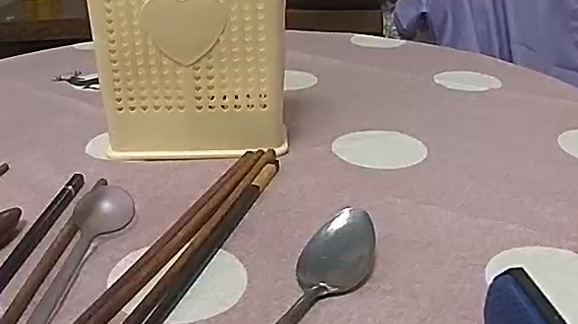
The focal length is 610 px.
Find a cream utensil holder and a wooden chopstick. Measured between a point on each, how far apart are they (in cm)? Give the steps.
Cream utensil holder: at (189, 7), depth ≈ 39.4 cm
Wooden chopstick: at (167, 246), depth ≈ 31.2 cm
Difference across the image ≈ 13.9 cm
Depth difference = 39.4 − 31.2 = 8.2 cm
Total distance = √(difference across the image² + depth difference²) = √(13.9² + 8.2²) = 16.1 cm
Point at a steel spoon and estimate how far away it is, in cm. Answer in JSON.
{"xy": [336, 259], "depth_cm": 27.9}
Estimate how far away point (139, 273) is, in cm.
29.1
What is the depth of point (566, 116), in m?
0.472
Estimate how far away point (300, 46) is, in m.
0.737
